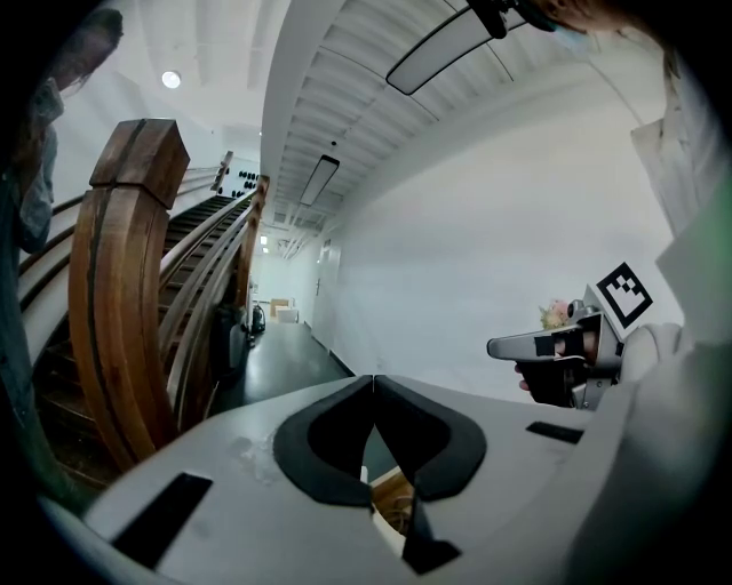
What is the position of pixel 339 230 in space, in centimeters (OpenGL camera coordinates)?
(-46.5, 96.4, -256.3)

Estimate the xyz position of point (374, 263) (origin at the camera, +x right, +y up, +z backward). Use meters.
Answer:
(0.052, 0.282, -1.654)

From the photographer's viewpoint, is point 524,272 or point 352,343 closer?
point 524,272

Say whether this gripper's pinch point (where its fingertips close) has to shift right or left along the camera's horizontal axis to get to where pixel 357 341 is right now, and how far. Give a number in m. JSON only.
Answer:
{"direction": "left", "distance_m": 0.132}

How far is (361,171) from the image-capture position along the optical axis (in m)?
1.970

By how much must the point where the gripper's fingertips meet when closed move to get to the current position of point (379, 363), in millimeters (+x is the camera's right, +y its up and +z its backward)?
(78, -571, -1326)

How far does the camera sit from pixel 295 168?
1933mm

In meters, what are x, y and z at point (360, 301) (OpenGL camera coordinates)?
(-0.087, -0.091, -1.799)

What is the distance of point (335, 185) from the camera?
7.577 ft

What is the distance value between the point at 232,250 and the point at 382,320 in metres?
1.367

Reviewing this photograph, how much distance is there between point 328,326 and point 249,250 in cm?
147.5

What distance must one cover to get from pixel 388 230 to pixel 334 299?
1.282 metres

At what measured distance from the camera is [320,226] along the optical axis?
11.742 feet

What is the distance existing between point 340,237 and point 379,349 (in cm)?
174.6

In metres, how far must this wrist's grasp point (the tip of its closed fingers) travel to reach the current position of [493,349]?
0.157

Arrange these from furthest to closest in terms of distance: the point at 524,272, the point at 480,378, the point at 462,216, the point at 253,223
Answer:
the point at 253,223 > the point at 462,216 > the point at 480,378 > the point at 524,272

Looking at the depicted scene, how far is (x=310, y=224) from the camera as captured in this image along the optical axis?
350.4cm

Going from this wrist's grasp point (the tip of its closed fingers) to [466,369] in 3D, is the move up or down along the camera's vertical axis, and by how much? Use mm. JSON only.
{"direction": "down", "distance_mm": 362}

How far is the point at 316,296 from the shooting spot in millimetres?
3125

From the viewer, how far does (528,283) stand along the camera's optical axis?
0.601m

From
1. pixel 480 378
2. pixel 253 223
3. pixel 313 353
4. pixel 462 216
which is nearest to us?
pixel 480 378

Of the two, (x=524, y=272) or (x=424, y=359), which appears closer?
(x=524, y=272)

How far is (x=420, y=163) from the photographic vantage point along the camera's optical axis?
1.225 m

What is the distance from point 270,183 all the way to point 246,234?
2.977ft

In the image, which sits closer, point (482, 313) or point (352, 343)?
point (482, 313)

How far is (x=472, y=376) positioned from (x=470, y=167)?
1.236 metres

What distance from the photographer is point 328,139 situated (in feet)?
4.748
